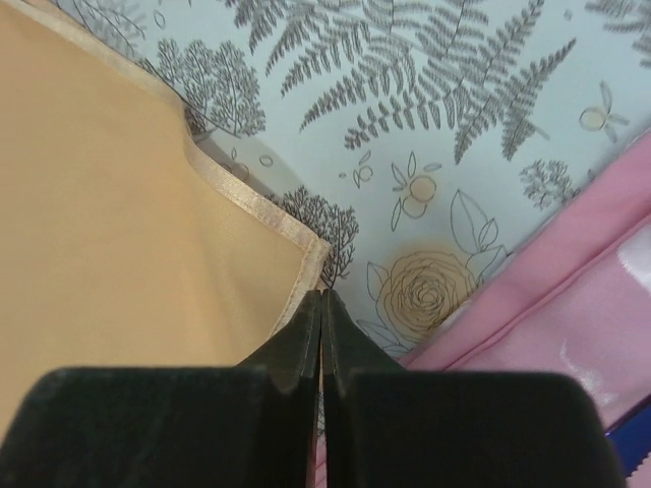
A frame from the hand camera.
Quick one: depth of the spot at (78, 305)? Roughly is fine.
0.20 m
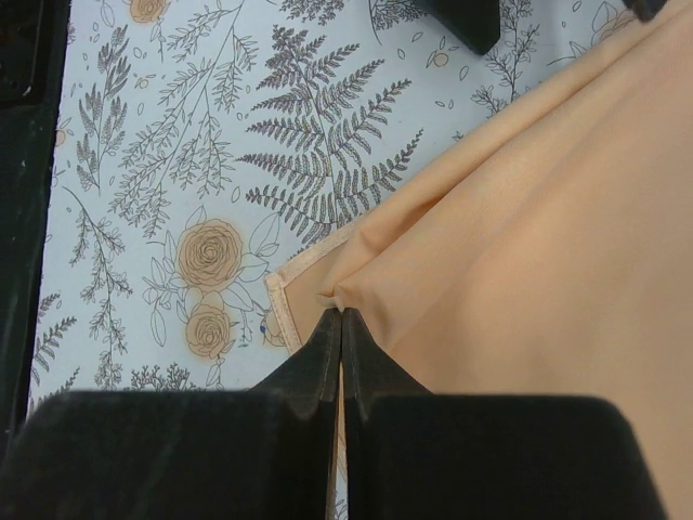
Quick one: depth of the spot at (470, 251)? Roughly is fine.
0.16 m
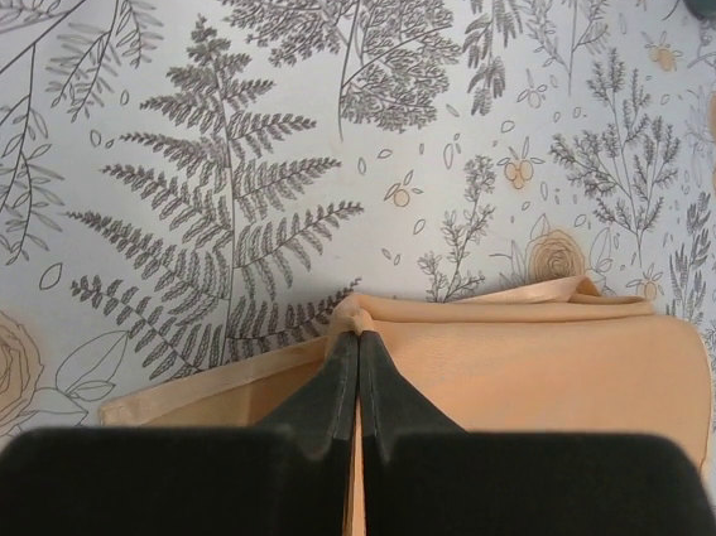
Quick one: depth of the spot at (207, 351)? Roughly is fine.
0.17 m
